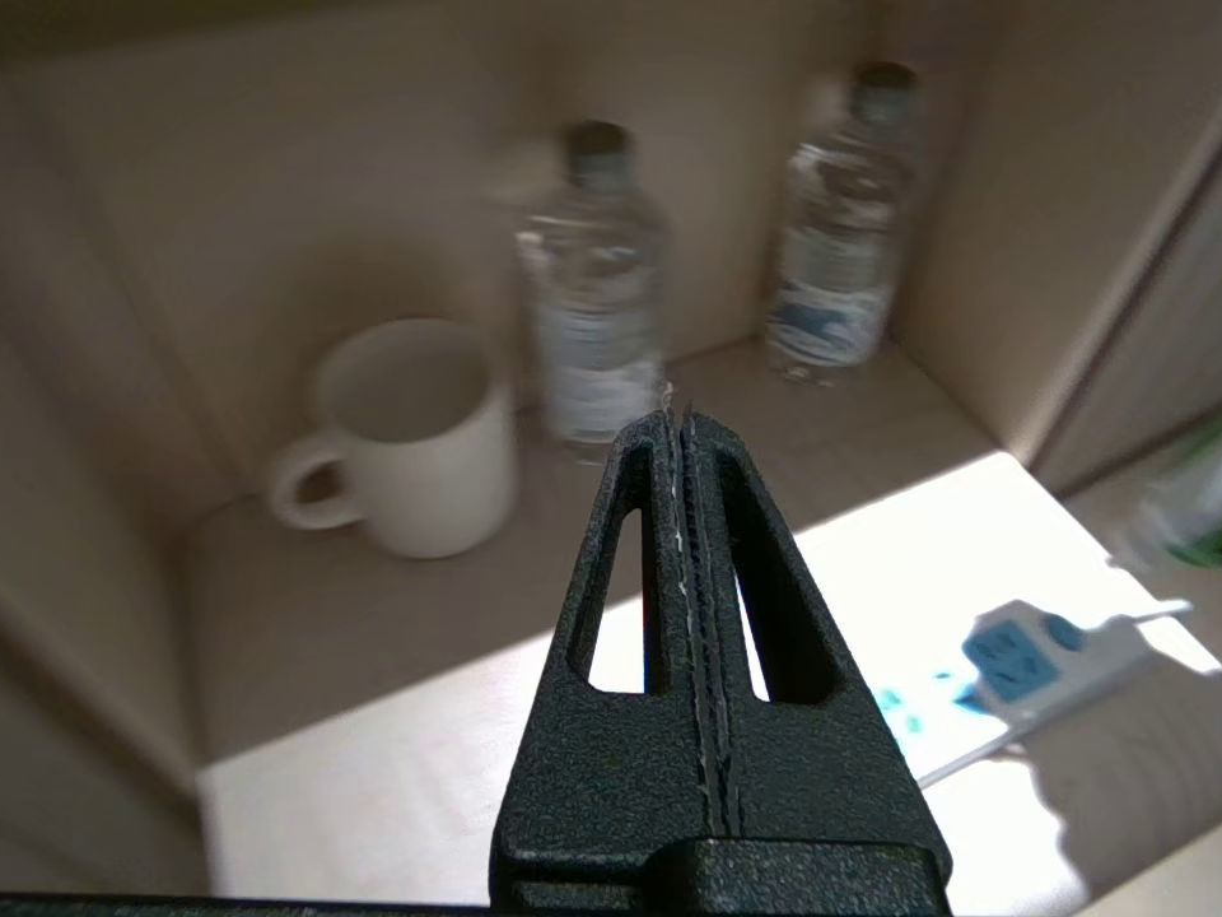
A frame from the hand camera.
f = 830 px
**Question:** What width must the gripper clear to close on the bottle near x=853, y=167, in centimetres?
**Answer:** Roughly 7.0cm.

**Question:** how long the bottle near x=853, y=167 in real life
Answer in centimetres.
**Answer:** Roughly 18.6cm.

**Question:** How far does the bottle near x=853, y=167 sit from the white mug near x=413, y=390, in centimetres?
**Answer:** Roughly 26.1cm.

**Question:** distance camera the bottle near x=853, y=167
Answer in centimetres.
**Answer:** Roughly 43.2cm.

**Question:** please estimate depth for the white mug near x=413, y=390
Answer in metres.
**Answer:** Roughly 0.441m.

